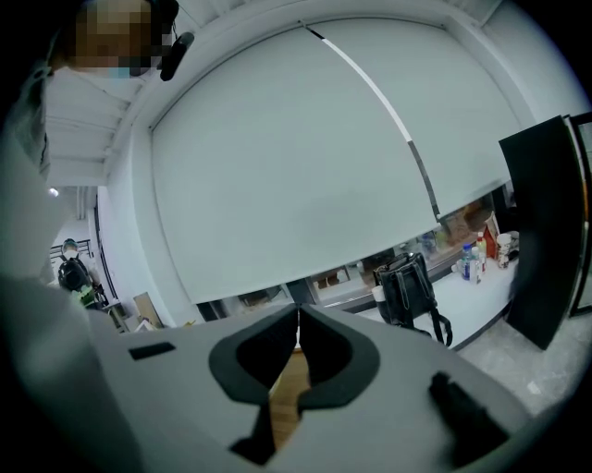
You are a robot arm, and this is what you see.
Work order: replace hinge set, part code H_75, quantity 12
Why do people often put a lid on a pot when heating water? A lid keeps heat and steam in, so the water boils sooner.
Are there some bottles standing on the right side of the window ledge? Yes, several bottles are standing there.
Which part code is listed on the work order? H_75
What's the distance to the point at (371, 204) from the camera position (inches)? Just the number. 23.2
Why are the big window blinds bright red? The big blinds aren't red; they are a pale whitish grey.
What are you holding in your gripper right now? Nothing that I can see.
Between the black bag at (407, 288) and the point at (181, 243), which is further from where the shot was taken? point at (181, 243)
